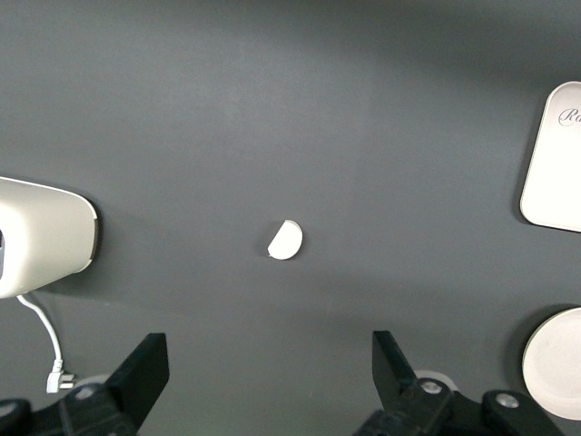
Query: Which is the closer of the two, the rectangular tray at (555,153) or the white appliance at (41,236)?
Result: white appliance
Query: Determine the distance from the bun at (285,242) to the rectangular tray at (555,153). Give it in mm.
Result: 445
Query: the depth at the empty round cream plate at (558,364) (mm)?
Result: 588
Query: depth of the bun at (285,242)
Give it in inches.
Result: 21.8
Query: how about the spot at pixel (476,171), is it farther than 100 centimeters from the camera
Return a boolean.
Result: false
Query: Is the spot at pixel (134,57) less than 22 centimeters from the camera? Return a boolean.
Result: false
